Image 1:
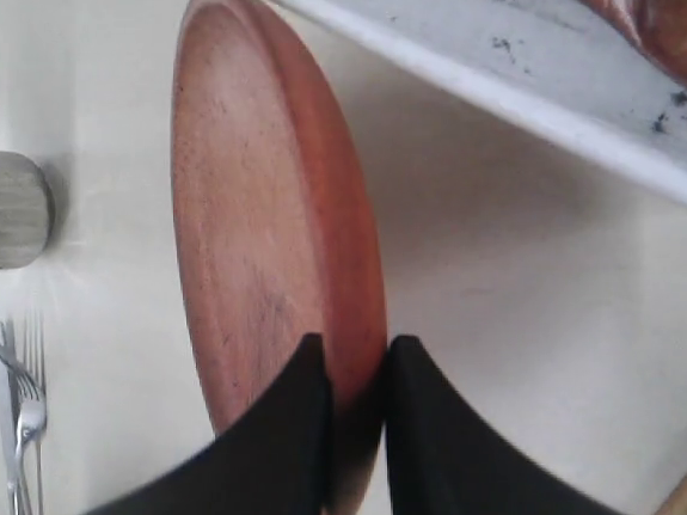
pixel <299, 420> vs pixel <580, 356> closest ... Pixel <299, 420>.
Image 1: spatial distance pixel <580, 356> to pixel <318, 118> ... 12.2 cm.
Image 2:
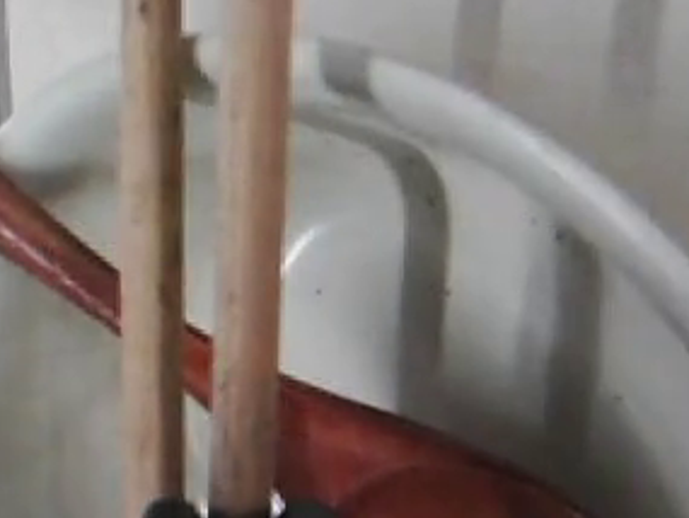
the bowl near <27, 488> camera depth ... 17.9 cm.
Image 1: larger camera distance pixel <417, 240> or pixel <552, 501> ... Pixel <417, 240>.
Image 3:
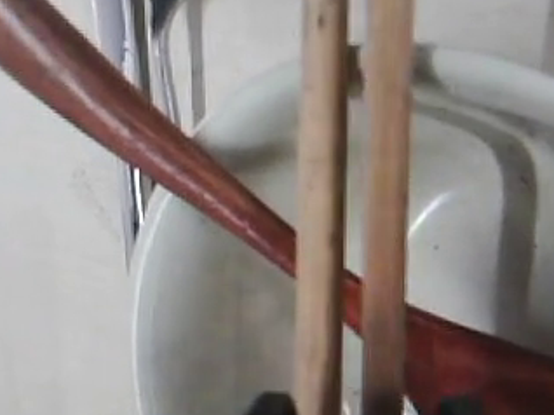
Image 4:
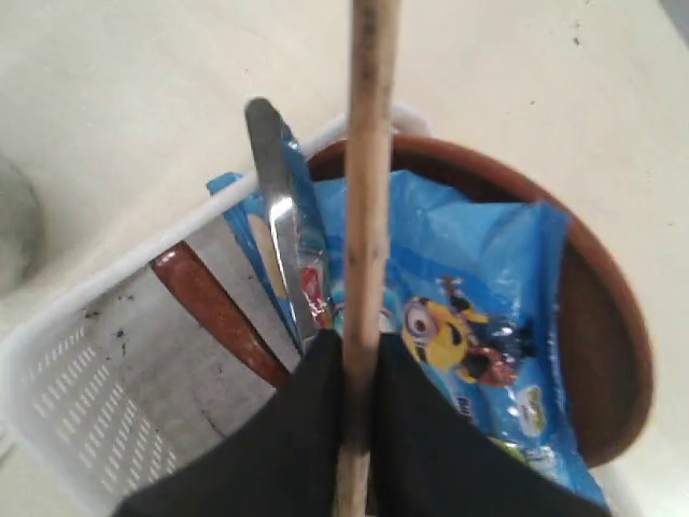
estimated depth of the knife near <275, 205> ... 15.7 cm.
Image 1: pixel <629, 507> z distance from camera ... 17.9 cm.
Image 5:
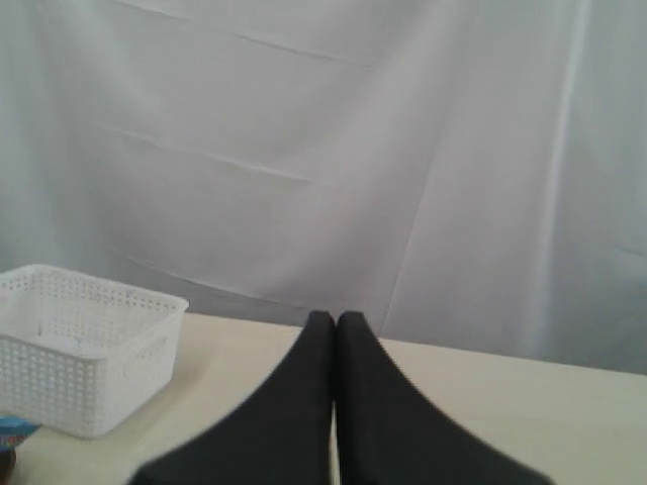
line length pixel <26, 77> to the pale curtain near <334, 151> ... 55.6 cm.
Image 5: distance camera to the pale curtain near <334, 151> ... 91.5 cm.
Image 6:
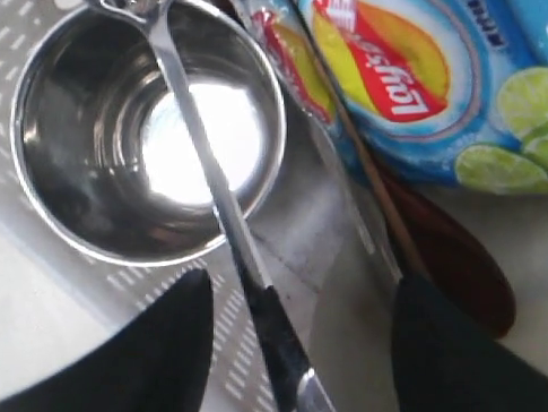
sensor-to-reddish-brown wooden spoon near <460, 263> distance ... 18.7 cm.
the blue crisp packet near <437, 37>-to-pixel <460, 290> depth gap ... 7.2 cm.
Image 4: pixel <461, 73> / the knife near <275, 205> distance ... 16.0 cm.
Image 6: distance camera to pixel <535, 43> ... 10.9 cm.
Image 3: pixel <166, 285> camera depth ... 16.4 cm.
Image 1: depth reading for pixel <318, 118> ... 10.6 cm.
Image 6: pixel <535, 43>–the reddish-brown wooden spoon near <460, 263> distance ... 9.4 cm.
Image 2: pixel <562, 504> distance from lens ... 15.5 cm.
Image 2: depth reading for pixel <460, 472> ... 15.6 cm.
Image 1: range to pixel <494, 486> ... 6.7 cm.
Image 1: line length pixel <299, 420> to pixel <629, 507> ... 14.1 cm.
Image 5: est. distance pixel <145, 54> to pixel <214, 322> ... 49.9 cm.
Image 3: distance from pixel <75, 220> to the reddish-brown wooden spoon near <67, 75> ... 13.2 cm.
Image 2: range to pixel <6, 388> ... 17.3 cm.
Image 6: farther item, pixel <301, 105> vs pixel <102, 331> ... Pixel <102, 331>.
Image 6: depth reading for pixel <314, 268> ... 22.0 cm.
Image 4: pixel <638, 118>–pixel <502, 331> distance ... 24.0 cm.
